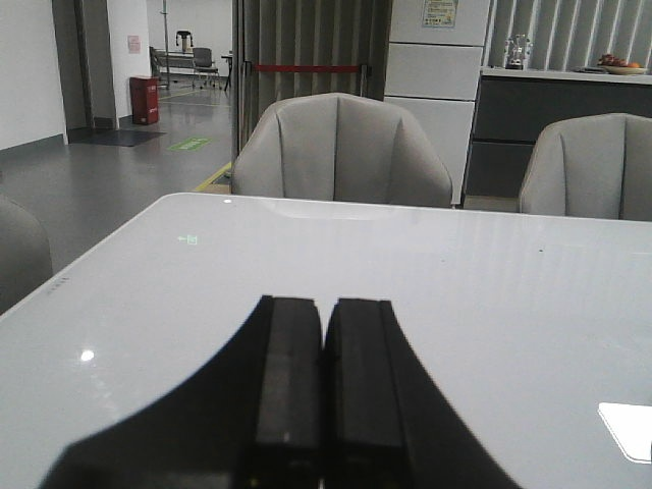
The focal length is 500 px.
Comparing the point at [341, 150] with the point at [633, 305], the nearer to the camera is the point at [633, 305].
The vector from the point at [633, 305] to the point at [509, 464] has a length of 336 millimeters.
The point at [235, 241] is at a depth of 711 millimeters.
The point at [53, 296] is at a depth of 541 millimeters.
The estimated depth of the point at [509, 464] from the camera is 349 millimeters.
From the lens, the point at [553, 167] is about 1029 millimeters away.
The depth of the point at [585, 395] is 422 millimeters.
